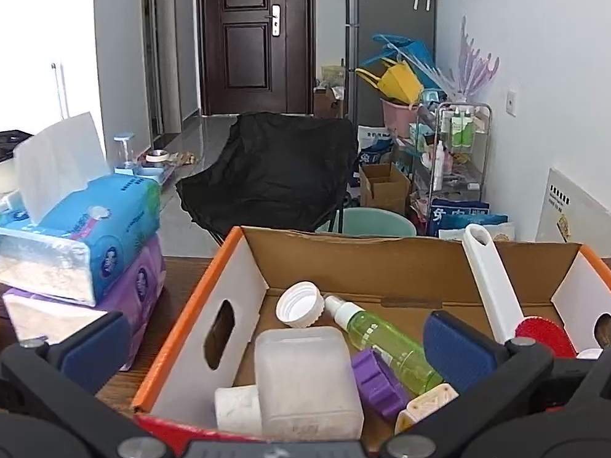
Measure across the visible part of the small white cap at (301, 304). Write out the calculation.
Actual size ≈ 4.2 cm
Edges: (278, 320), (320, 292)
Size in the image = √((320 - 278)² + (320 - 292)²) = 50 px
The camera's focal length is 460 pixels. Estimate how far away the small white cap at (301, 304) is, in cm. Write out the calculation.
Depth = focal length × actual size / size in the image = 460 × 4.2 / 50 = 38.6 cm
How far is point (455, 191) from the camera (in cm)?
189.4
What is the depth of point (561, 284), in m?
0.376
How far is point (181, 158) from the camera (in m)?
3.081
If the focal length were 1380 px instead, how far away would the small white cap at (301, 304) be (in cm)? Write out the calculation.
Depth = focal length × actual size / size in the image = 1380 × 4.2 / 50 = 115.9 cm
